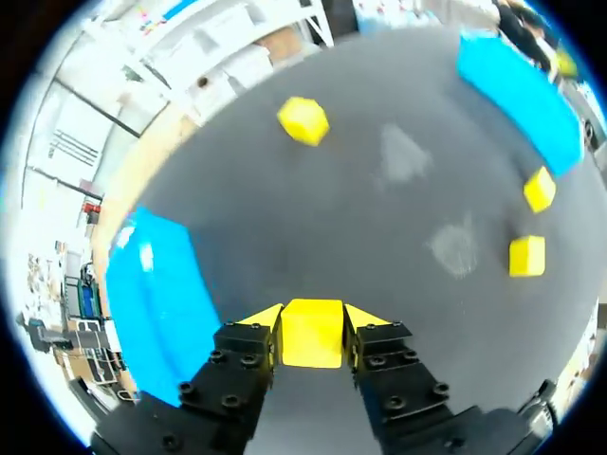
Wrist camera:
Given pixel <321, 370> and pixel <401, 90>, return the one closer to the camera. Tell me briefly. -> Pixel <321, 370>.
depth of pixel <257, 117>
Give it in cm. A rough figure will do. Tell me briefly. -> About 22 centimeters.
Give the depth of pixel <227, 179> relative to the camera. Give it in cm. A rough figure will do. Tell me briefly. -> Somewhere near 21 centimeters.
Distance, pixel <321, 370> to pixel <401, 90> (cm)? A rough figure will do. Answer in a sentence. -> They're about 32 centimeters apart.
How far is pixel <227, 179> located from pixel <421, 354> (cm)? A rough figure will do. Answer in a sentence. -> I get 27 centimeters.
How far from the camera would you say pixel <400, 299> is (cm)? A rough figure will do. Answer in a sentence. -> I'd say 15 centimeters.
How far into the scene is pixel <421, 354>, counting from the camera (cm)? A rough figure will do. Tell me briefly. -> Estimated at 13 centimeters.
